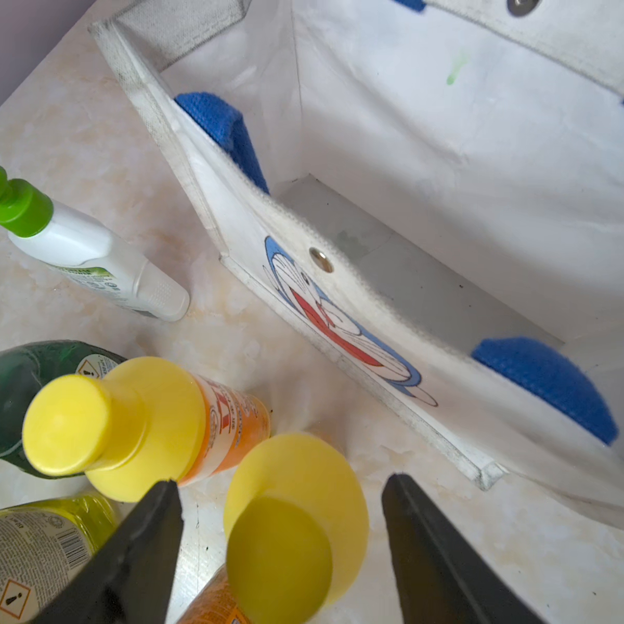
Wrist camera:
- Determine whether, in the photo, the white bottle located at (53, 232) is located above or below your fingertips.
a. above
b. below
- a. above
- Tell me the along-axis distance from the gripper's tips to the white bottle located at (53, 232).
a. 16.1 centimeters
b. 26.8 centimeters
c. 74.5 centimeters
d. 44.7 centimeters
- a. 16.1 centimeters
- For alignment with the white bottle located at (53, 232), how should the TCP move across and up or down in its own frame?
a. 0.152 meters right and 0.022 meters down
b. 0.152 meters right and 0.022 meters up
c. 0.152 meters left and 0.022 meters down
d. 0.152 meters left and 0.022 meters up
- d. 0.152 meters left and 0.022 meters up
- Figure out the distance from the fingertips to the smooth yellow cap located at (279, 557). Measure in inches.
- 0.5 inches.
